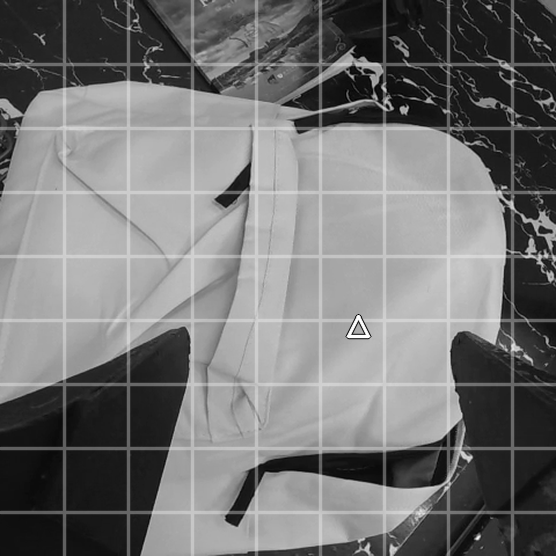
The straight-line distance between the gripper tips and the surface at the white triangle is 17.3 centimetres.
